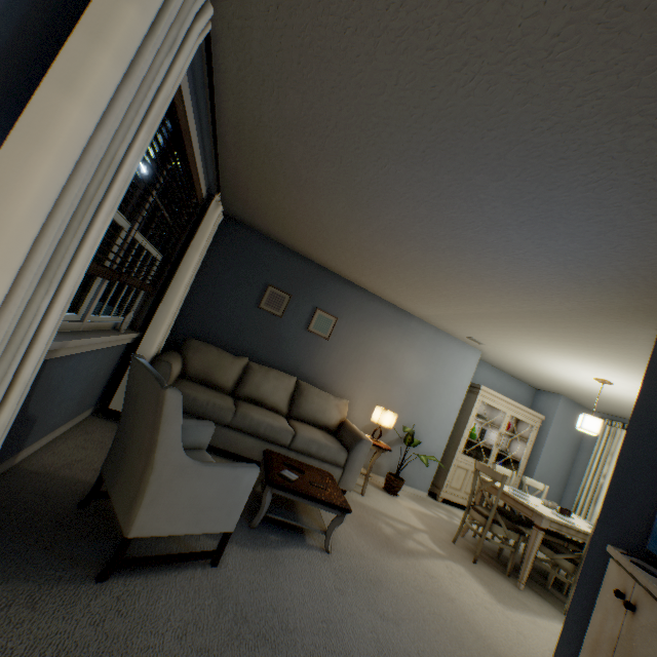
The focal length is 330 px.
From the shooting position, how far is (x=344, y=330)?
186 inches

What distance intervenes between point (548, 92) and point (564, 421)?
6.40 metres

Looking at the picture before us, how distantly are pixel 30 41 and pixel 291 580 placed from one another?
2552 mm

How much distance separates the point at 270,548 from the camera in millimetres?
2172

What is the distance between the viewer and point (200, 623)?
1437mm

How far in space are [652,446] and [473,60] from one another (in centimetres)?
263

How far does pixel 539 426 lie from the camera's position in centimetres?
605

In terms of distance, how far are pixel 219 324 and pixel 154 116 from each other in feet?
10.6

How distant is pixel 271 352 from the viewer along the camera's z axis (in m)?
4.42

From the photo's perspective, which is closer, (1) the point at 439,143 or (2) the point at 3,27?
(2) the point at 3,27

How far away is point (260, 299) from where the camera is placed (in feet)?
14.3

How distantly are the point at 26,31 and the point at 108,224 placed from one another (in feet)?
1.75

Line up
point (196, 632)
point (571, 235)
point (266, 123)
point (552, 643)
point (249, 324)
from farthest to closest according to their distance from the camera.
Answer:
1. point (249, 324)
2. point (552, 643)
3. point (266, 123)
4. point (571, 235)
5. point (196, 632)

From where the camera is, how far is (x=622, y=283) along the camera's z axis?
2125 millimetres

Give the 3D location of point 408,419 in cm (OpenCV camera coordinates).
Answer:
(122, 139, 504)

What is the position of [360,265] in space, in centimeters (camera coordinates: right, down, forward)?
(38, -75, 391)

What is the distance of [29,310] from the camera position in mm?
974

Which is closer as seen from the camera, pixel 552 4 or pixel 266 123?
pixel 552 4

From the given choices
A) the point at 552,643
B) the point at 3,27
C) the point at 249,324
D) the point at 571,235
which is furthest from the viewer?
the point at 249,324

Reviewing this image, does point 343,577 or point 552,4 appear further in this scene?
point 343,577

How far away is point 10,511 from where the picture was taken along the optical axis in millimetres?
1574

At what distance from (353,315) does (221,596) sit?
3.59m

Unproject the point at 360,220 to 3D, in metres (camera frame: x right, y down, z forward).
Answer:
(0.28, -0.93, 2.82)
